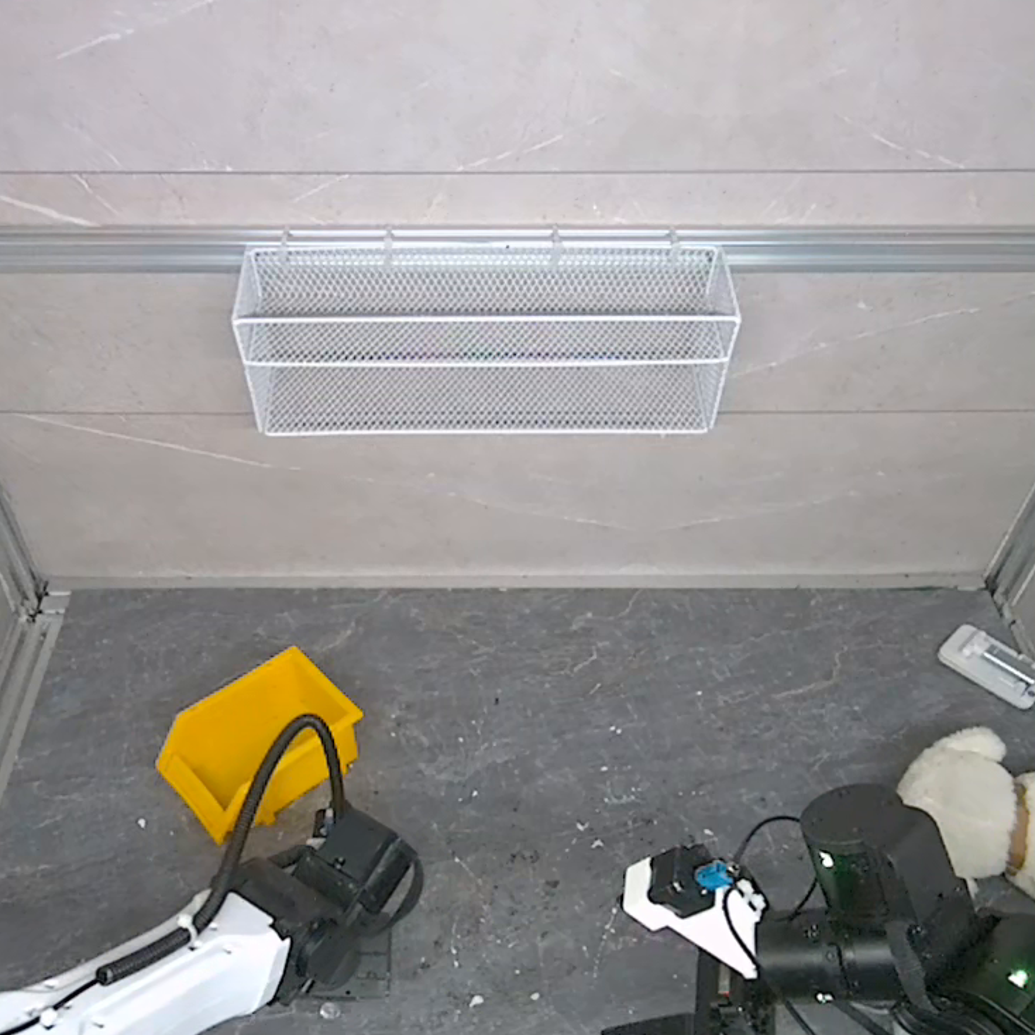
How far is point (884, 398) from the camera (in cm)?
108.2
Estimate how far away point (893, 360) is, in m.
1.047
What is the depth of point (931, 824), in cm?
55.0
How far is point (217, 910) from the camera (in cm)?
59.9
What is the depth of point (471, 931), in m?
0.948
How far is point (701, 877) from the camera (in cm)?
58.0
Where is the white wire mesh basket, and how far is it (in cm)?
(391, 350), 102.9 cm
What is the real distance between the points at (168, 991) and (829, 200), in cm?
85.4
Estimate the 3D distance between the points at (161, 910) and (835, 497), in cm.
85.2
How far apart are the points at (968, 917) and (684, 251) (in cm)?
62.9
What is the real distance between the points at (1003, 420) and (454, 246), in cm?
63.1
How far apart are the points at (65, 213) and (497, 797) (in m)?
0.676
